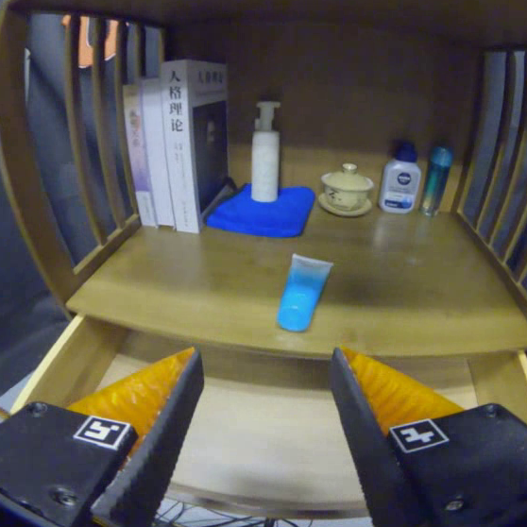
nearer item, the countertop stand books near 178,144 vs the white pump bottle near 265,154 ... The countertop stand books
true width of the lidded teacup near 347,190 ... 8.1 centimeters
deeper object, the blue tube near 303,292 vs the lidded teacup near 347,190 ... The lidded teacup
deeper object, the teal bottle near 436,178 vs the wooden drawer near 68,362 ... The teal bottle
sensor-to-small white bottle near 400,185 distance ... 47.0 centimeters
